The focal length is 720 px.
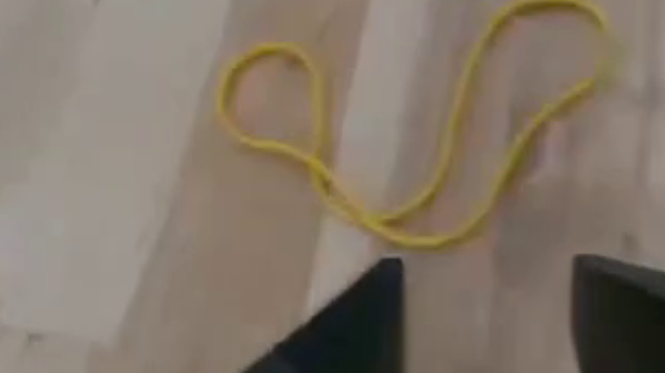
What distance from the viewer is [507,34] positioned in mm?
186

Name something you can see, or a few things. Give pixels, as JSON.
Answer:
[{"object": "yellow rubber band", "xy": [449, 144]}]

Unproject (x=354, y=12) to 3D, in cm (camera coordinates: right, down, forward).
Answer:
(0.7, -5.0, 20.4)

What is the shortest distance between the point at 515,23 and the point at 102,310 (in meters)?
0.131

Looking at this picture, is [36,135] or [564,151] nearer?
[564,151]

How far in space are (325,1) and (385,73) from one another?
0.032 meters

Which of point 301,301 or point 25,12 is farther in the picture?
point 25,12

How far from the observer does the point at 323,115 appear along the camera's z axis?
193 mm

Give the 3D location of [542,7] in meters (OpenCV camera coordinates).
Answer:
(0.057, -0.048, 0.186)

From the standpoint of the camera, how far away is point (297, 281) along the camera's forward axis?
179 millimetres

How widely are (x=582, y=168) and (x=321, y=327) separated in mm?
106

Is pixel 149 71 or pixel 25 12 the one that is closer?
pixel 149 71

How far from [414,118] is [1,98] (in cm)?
13.0

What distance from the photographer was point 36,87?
0.750 ft

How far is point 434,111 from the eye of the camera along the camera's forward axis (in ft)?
0.606

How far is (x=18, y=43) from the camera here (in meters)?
0.238

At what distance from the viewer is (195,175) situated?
20.0cm

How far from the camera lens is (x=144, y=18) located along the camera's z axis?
0.741 feet
